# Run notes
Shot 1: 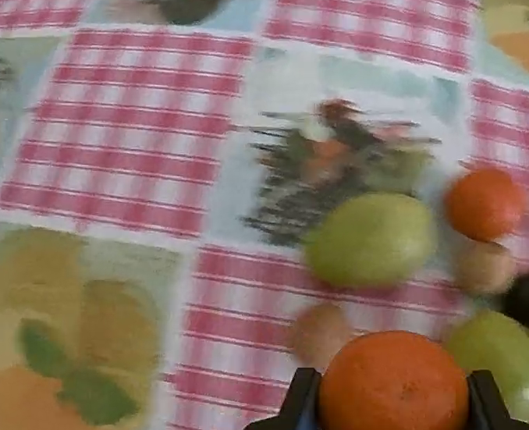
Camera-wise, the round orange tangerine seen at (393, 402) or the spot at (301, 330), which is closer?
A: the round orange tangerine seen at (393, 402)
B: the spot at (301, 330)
A: the round orange tangerine seen at (393, 402)
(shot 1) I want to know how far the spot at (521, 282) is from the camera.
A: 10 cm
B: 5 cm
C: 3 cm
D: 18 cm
D: 18 cm
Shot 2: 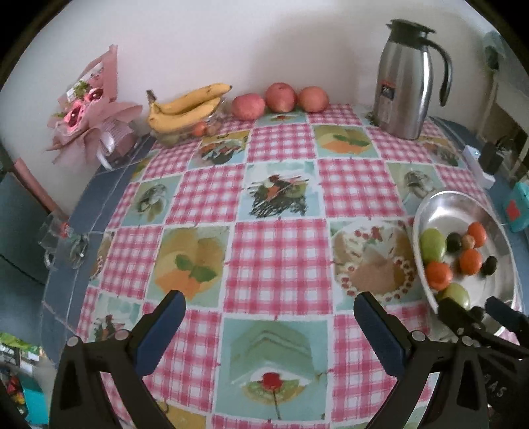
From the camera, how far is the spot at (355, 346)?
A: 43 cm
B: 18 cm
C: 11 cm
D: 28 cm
B: 18 cm
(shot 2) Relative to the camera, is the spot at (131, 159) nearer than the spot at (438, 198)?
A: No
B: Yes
A: No
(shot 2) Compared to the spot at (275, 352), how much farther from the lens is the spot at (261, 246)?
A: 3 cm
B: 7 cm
B: 7 cm
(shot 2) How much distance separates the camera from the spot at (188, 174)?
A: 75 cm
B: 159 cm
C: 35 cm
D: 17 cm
C: 35 cm
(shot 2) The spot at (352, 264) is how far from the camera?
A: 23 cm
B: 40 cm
A: 23 cm
